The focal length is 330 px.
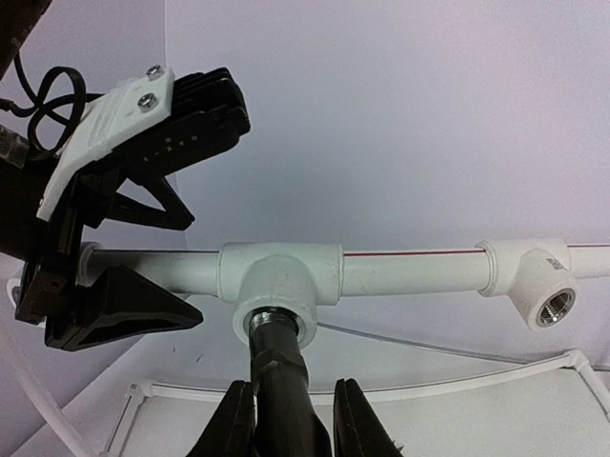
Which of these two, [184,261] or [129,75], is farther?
[129,75]

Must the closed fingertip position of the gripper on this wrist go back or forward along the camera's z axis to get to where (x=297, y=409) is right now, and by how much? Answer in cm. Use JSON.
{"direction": "back", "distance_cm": 1.7}

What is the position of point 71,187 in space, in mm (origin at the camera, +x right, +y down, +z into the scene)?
(-107, -20, 128)

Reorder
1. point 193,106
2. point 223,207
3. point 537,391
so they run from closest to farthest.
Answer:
point 193,106 → point 537,391 → point 223,207

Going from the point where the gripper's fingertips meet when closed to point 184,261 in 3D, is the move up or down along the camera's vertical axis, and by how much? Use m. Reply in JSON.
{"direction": "up", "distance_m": 0.036}

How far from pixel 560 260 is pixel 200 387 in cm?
57.1

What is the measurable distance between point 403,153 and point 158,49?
1.748 ft

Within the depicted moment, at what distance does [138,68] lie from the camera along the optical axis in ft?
1.769

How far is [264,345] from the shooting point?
0.106m

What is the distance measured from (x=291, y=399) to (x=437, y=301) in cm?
59.0

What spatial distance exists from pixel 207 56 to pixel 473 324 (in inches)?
29.69

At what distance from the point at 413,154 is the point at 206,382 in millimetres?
541

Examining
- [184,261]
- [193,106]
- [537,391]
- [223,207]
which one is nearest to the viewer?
[193,106]

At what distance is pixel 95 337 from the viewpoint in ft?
0.469

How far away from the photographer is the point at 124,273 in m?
0.131

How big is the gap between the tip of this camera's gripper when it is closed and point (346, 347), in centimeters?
57.7

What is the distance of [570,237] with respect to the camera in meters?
0.442

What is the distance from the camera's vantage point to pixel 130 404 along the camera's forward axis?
18.74 inches

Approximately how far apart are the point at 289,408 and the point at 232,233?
656mm

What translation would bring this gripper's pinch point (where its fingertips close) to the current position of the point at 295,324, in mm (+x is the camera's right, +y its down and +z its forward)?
(0, -14, 35)

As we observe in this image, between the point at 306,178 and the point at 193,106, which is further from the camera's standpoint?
the point at 306,178

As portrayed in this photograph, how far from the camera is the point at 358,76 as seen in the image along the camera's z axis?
1.610ft

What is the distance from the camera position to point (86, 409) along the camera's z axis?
44.4 cm

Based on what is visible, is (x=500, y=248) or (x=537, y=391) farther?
(x=537, y=391)

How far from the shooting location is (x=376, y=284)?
6.49 inches

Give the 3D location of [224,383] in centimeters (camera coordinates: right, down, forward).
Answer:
(-13.4, 28.1, 54.3)

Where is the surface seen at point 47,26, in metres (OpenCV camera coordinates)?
(-0.389, -0.315, 0.334)
